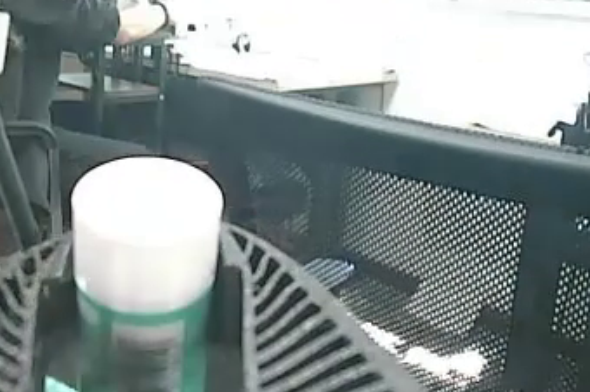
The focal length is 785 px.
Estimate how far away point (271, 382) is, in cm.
9.2
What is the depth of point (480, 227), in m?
0.494
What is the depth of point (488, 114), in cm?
196.0
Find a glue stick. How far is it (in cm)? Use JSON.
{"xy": [143, 366], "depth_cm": 11.9}
